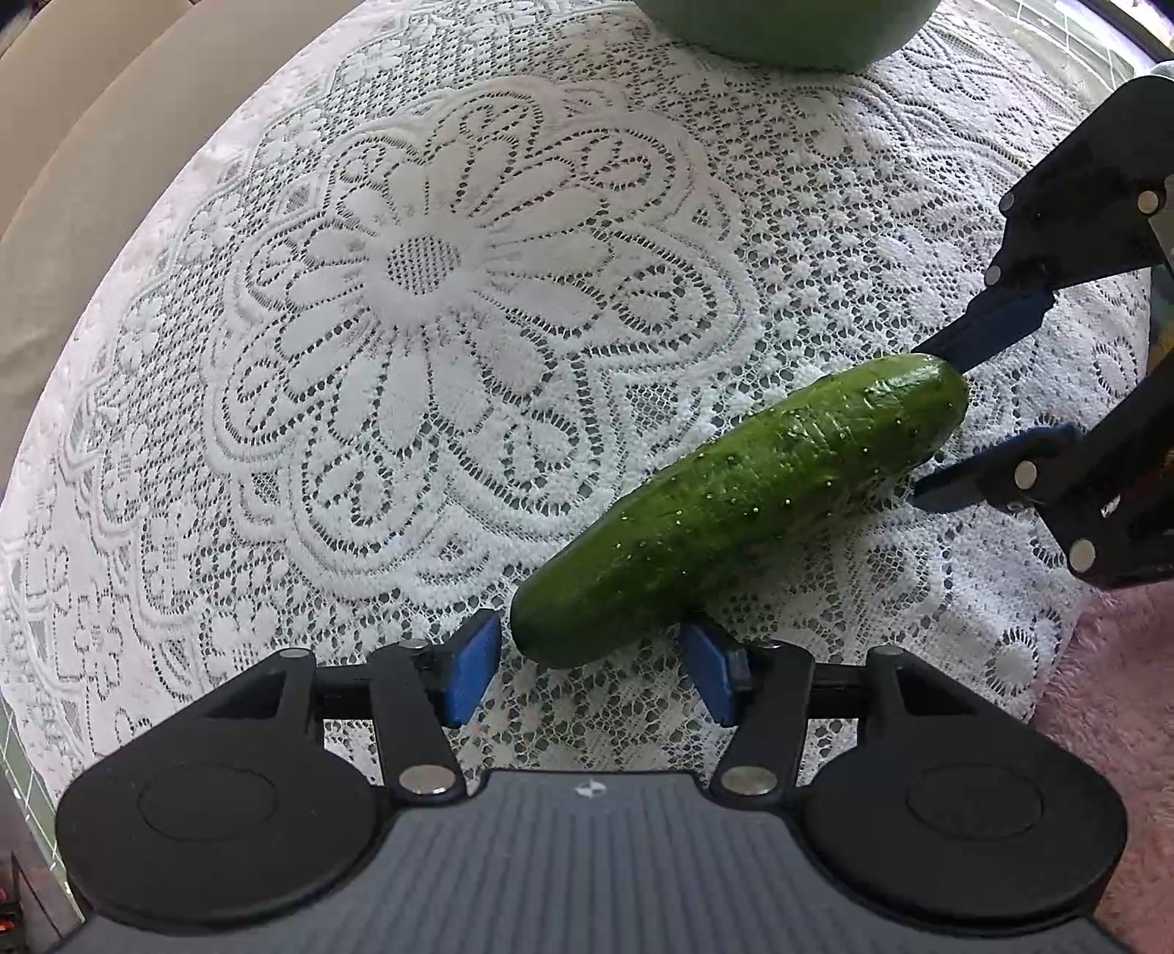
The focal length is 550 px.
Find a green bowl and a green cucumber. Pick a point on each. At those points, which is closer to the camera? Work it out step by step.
Green bowl: pixel (800, 41), depth: about 16.8 cm
Green cucumber: pixel (808, 459), depth: about 13.2 cm
Depths: 13.2 < 16.8
Answer: green cucumber
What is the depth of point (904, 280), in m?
0.174
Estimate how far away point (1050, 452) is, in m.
0.095
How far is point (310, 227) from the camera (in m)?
0.223
